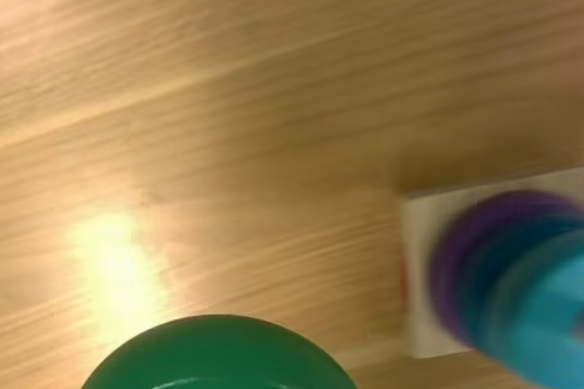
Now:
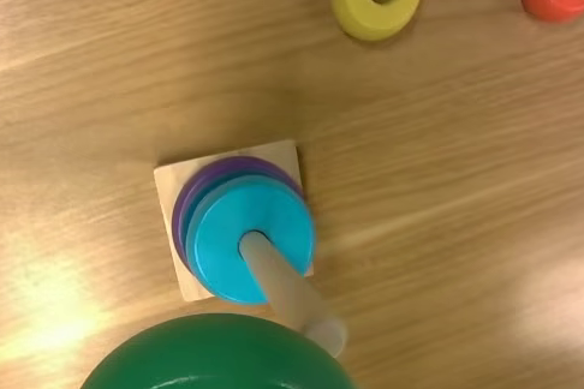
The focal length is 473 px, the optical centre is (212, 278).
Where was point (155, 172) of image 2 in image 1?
[406, 205]
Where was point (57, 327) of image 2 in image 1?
hidden
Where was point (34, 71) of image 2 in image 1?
[259, 74]
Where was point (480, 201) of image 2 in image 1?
out of view
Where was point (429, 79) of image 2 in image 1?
out of view
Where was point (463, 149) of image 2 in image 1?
out of view
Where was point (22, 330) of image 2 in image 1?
hidden
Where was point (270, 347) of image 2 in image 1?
on the gripper
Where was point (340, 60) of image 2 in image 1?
out of view
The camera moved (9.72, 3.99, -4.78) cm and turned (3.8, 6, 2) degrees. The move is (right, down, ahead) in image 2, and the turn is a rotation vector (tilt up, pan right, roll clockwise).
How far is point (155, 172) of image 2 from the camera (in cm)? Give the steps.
Match in image 1: (406, 205)
Lens distortion: small
With the camera's turn undone = (406, 205) rotated by (-3.8, -6, -2) degrees = (347, 233)
Disparity in x = 347 - 155 = 192 px
Pixels from centre = 347 - 212 = 135 px
Depth = (focal length * move right - pixels from centre * move ahead) / disparity = (473 * 9.72 - 135 * (-4.78)) / 192 = (4597.56 - (-645.3)) / 192 = 5242.86 / 192 = 27.3 cm
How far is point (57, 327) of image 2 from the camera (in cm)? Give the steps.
Match in image 1: hidden, so can't triangulate
Depth by eye ~ 30.9 cm
